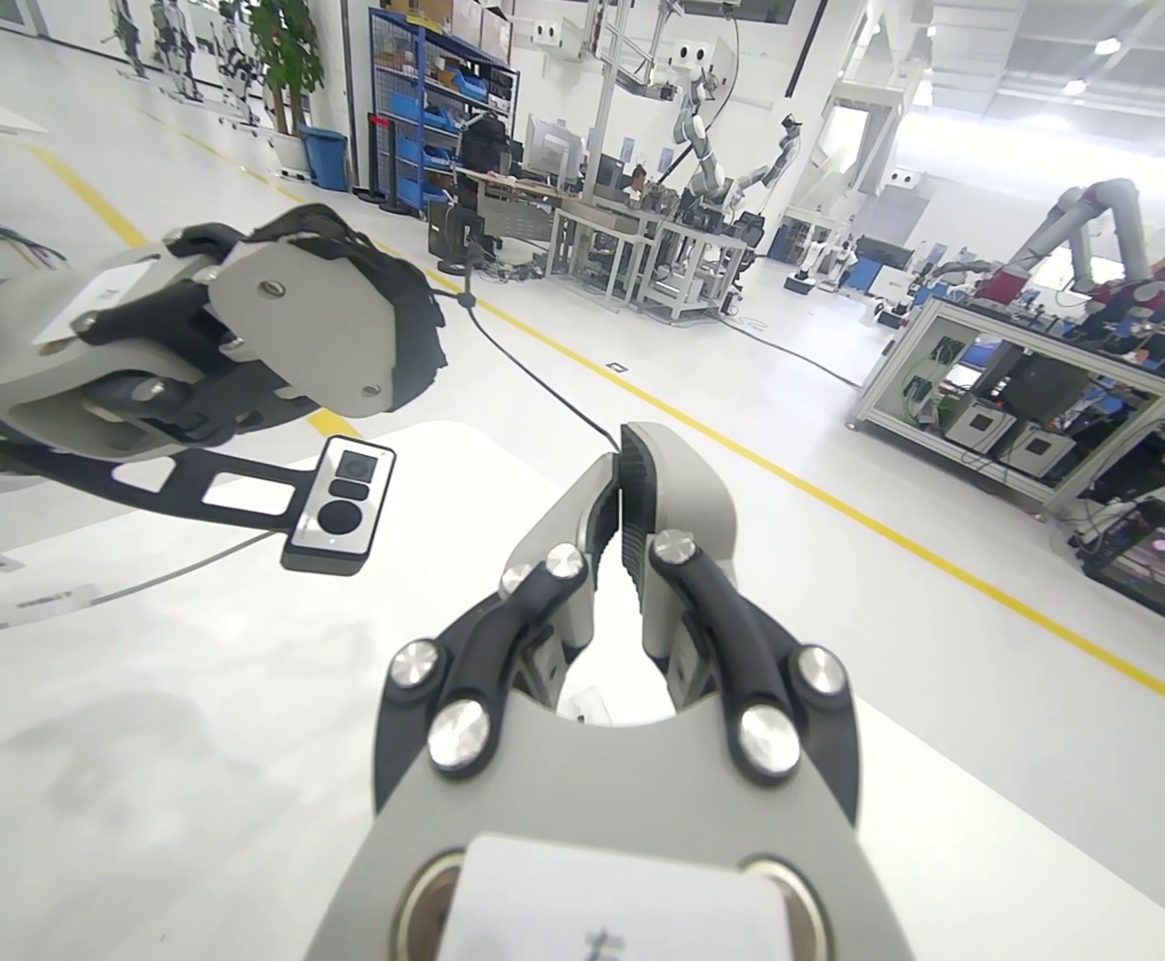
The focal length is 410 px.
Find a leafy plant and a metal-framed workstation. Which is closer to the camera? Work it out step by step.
Leafy plant: pixel (280, 28), depth ≈ 367.0 cm
Metal-framed workstation: pixel (977, 431), depth ≈ 250.6 cm
Comparison: 250.6 < 367.0
Answer: metal-framed workstation
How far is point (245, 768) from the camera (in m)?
0.25
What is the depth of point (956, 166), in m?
4.92
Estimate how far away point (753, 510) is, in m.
1.80
